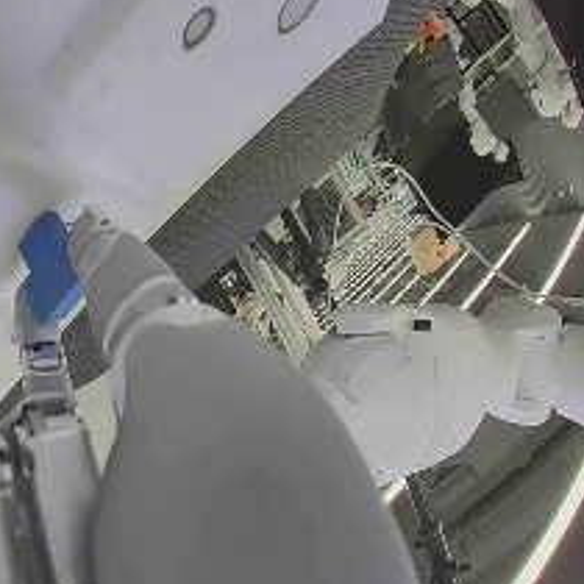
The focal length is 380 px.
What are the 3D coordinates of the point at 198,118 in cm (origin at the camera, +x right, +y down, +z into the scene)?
(-3.7, -6.2, 15.9)

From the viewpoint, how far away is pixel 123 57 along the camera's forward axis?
0.093 meters

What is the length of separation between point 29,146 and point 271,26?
0.322ft

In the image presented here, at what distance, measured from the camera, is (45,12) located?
2.60 inches

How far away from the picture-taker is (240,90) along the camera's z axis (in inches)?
6.64

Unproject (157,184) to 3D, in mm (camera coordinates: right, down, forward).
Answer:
(-64, -45, 180)

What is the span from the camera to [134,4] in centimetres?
8.4

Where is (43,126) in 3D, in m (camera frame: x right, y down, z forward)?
(-0.066, -0.042, 0.089)

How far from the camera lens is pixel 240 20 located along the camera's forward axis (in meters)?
0.124

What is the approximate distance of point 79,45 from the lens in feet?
0.262

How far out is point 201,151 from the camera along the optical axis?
0.192 meters

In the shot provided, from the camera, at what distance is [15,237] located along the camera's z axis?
112 mm

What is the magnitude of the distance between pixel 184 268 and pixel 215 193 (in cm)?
15.9

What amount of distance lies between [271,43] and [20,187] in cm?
11.0

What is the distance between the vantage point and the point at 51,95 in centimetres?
8.4
